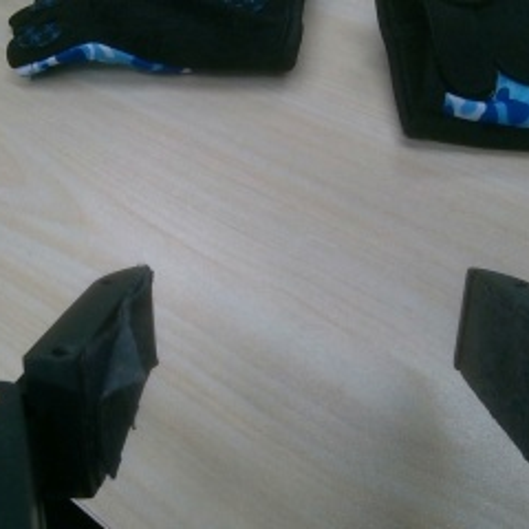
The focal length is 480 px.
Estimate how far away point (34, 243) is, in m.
0.155
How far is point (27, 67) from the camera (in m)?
0.185
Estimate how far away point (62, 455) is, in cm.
6.6
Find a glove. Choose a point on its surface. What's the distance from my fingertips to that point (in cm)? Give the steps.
Where the fingertips would meet: at (299, 292), depth ~ 11.2 cm
Glove: at (153, 36), depth ~ 17.8 cm
Forward = object depth - fingertip depth = 17.8 - 11.2 = 6.6 cm
Right of the fingertips ~ -4.9 cm
Down from the fingertips ~ -9.2 cm
Total distance = sqrt(forward**2 + right**2 + down**2) = sqrt(6.6**2 + (-4.9)**2 + (-9.2)**2) = 12.3 cm
